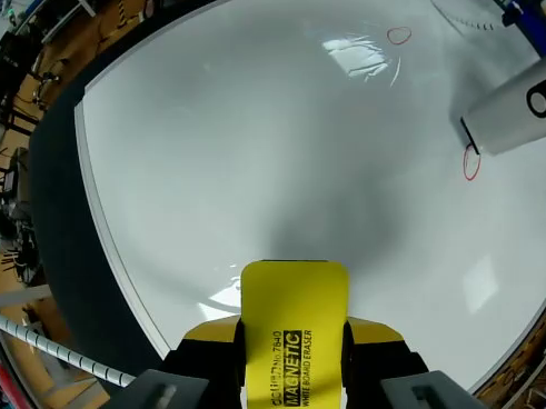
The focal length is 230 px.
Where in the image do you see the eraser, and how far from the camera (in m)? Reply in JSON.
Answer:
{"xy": [291, 303], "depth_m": 0.090}

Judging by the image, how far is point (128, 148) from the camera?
0.624 ft

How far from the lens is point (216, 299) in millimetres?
170

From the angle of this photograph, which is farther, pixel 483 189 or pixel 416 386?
pixel 483 189

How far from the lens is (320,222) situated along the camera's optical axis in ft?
0.56

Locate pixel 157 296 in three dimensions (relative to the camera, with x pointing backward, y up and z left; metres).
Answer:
(-0.174, -0.077, 0.102)

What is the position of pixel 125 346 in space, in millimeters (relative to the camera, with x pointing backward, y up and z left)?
(-171, -139, 155)

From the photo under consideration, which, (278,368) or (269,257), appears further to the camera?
(269,257)

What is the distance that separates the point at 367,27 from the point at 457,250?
0.819 ft

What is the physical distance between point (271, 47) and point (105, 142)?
19.3 cm

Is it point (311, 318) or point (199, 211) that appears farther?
point (199, 211)

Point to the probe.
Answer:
(538, 102)

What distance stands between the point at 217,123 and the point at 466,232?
0.24 meters

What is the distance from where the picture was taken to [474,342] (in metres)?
0.14

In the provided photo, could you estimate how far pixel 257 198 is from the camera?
17.6 centimetres

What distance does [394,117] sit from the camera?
0.18 metres

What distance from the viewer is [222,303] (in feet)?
0.56

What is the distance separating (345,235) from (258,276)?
0.10 meters

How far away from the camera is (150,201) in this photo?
18.2 cm
